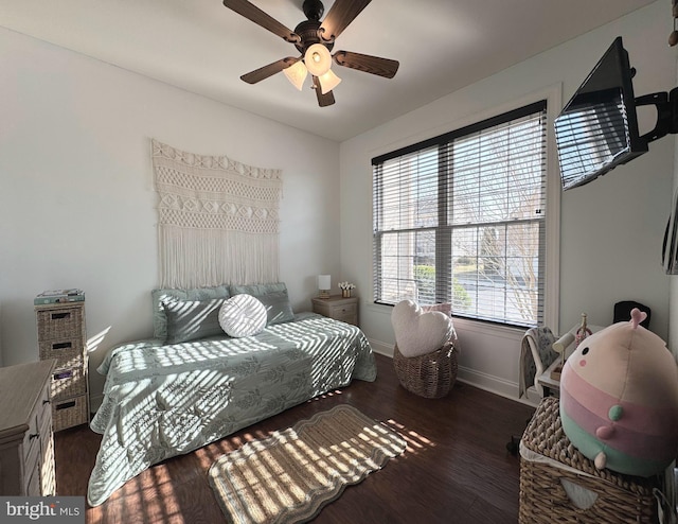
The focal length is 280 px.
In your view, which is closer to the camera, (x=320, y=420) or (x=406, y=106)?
(x=320, y=420)

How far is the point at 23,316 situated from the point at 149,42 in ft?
7.37

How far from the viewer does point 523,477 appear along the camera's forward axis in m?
1.08

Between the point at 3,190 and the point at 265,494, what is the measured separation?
271 centimetres

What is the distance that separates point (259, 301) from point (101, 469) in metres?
1.59

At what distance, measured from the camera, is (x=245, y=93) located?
9.07 ft

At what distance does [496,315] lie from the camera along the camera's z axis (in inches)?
100

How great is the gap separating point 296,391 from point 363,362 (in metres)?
0.82

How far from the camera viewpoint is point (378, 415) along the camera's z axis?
225 centimetres

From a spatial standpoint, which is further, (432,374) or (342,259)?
(342,259)

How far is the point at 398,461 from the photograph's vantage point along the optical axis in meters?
1.74

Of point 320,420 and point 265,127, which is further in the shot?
point 265,127

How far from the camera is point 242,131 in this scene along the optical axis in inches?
123

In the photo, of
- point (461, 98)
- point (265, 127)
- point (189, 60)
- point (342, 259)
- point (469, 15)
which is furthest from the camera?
point (342, 259)

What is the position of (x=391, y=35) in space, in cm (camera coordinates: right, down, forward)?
(38, -164, 202)

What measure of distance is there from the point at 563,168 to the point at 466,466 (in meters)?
1.83

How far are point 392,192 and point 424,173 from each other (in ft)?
1.55

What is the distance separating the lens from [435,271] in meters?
2.99

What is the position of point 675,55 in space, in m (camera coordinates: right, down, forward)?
(2.08, -1.27, 1.72)

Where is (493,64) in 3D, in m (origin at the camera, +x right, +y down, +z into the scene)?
(1.30, -1.67, 2.35)

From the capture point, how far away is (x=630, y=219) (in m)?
1.89

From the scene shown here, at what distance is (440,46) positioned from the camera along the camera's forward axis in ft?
6.98

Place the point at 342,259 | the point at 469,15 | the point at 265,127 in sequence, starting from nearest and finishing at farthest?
the point at 469,15 < the point at 265,127 < the point at 342,259
